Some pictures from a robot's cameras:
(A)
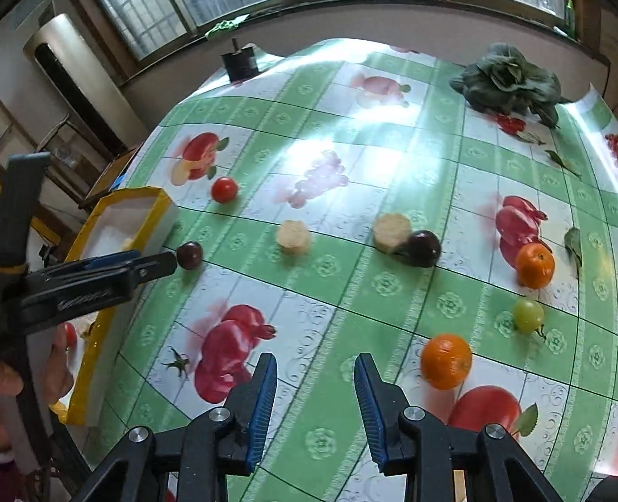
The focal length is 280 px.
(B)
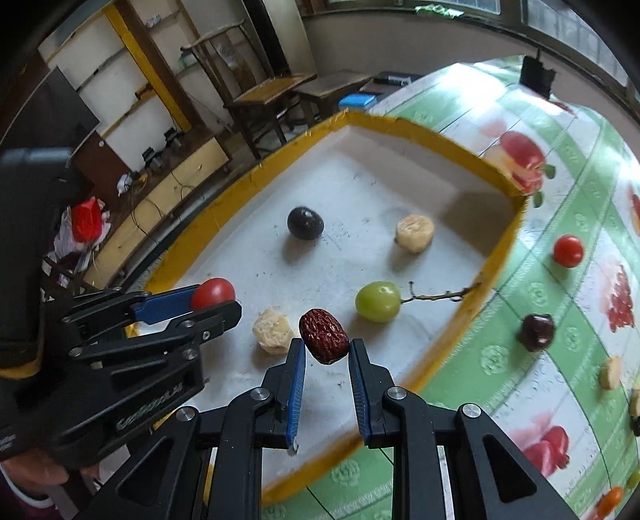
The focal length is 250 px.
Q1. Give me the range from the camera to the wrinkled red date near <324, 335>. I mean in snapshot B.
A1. roughly 11.8 centimetres

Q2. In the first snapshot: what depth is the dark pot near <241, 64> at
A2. roughly 40.5 centimetres

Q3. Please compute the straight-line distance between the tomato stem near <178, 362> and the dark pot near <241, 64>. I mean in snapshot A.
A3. roughly 48.0 centimetres

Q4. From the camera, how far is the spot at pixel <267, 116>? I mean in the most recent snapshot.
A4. roughly 102.1 centimetres

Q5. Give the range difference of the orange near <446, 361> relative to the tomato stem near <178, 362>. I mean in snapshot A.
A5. roughly -7.4 centimetres

